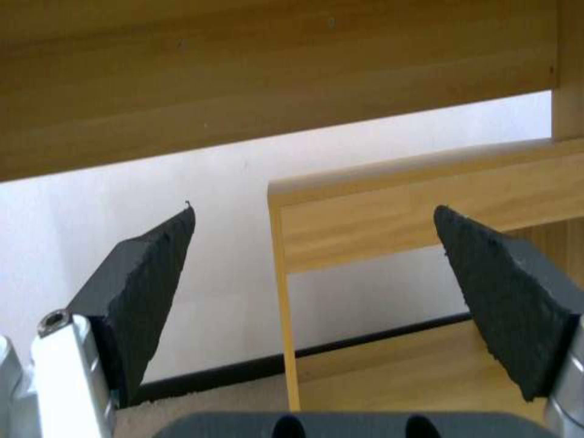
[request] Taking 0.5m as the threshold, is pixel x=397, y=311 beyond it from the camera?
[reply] Yes.
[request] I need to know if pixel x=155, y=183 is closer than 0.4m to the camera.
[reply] No.
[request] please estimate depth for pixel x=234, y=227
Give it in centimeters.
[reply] About 91.2cm.
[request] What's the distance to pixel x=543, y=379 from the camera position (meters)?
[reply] About 0.076m.
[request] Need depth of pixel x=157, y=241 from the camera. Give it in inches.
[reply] About 3.6in.
